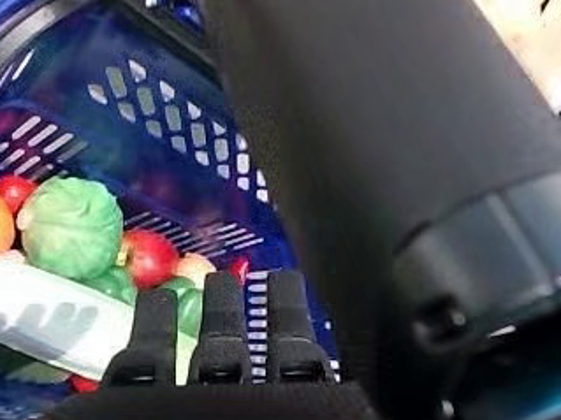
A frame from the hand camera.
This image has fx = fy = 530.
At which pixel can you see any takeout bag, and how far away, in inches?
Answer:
I don't see the takeout bag anywhere in the frame.
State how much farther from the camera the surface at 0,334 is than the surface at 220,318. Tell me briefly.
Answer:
12.1 in.
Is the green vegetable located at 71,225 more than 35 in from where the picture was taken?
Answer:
No
